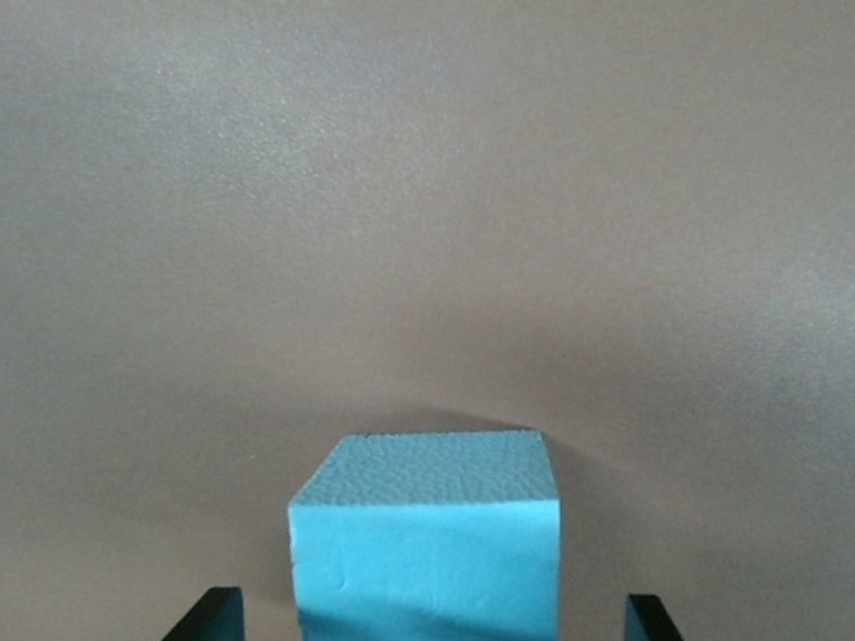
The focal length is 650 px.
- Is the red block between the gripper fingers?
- The block between the fingers is light blue, not red.
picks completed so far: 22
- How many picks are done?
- 22 picks
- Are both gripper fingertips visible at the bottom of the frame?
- Yes, both are.
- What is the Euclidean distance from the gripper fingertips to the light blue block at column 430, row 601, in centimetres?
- 2.7 cm
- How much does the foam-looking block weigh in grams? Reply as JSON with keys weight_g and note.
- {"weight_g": null, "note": "can't tell weight from a photo"}
